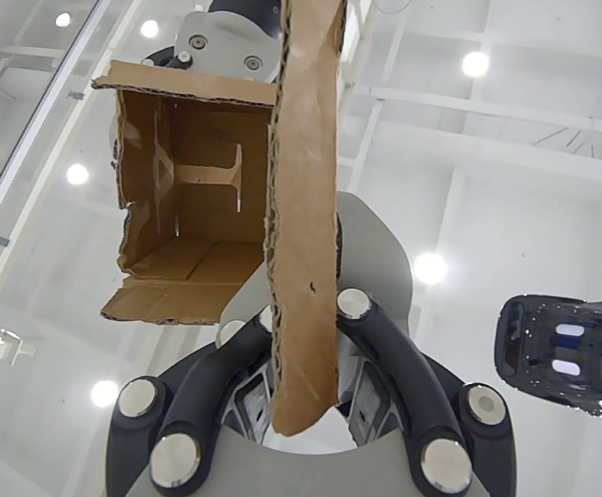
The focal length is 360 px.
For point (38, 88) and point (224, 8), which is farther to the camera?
point (38, 88)

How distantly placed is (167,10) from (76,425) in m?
4.828

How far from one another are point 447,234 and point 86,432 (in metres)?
4.148

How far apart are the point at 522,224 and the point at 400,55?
2.256m

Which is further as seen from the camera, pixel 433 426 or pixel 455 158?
pixel 455 158

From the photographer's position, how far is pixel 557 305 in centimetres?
49.4

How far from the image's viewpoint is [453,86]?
367.9 cm

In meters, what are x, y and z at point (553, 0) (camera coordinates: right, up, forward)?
(2.799, 2.746, 3.480)

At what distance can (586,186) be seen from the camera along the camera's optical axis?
3274 mm

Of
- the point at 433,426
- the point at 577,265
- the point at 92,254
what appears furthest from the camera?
the point at 92,254

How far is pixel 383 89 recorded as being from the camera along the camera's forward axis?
379.0 cm

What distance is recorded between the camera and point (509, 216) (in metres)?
3.411

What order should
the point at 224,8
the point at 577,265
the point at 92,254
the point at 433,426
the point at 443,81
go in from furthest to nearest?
the point at 92,254
the point at 443,81
the point at 577,265
the point at 224,8
the point at 433,426

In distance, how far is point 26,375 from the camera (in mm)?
4195

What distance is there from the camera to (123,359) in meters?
3.970

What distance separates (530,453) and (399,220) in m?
2.335

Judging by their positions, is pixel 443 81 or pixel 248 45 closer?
pixel 248 45

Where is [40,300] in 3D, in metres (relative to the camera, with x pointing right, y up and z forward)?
(-2.943, -0.580, 4.279)

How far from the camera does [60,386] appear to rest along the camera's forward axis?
4.097 metres

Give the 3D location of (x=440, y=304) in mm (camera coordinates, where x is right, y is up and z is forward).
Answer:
(1292, -549, 3468)

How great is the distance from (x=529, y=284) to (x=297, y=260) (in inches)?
151.82

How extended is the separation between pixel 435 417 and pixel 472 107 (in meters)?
4.195

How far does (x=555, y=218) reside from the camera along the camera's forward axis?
10.873ft
